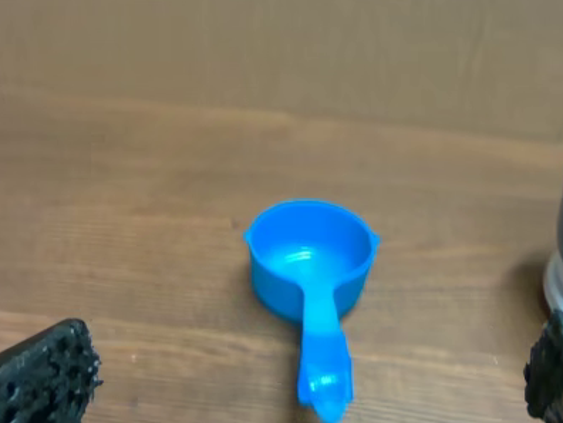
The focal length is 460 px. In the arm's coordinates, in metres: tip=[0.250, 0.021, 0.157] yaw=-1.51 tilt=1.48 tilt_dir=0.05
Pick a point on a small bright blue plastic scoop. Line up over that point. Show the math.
Small bright blue plastic scoop: at (312, 242)
Going straight down, the gripper lands: below the picture
Error right in the picture ≈ 0.009 m
Error up in the picture ≈ 0.222 m
Picture right, in the arm's axes = (cos(yaw), sin(yaw)) = (cos(-1.51), sin(-1.51)) = (0.061, -0.998)
Picture up, in the arm's axes = (-sin(yaw), cos(yaw)) = (0.998, 0.061)
Move = error right * picture right + error up * picture up = 0.009 * (0.061, -0.998) + 0.222 * (0.998, 0.061) = (0.222, 0.005) m
Goal = tip + move = (0.250, 0.021) + (0.222, 0.005) = (0.472, 0.026) m
Distance to move = sqrt(0.222^2 + 0.005^2) = 0.222 m
Lined up to begin with (within 0.02 m)? 0.222 >= 0.02, so no
